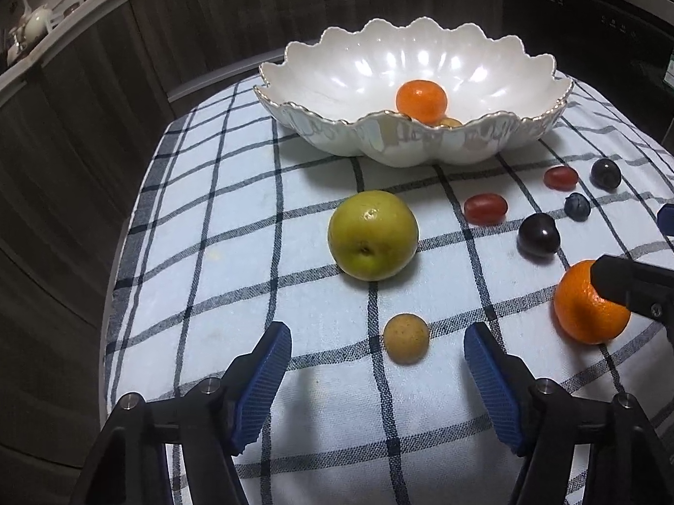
### Judging by the image, how wide do you think the small tan round fruit at (406, 334) is? No need to be exact.
about 2 cm

### Give me the depth of the reddish oval grape at (485, 209). No need to be exact.
about 18 cm

### The white scalloped bowl at (332, 89) or the small tan round fruit at (406, 334), farther from camera?
the white scalloped bowl

